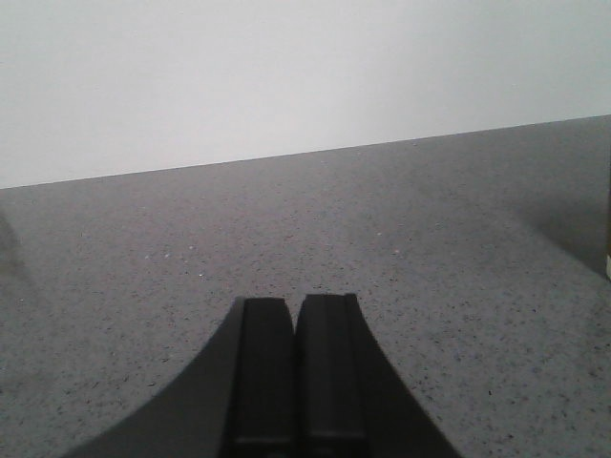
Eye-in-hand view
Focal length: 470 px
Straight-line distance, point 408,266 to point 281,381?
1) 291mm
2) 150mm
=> 1
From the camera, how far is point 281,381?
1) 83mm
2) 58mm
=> 1
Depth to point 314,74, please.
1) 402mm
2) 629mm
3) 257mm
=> 2
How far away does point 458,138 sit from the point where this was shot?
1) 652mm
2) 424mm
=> 1
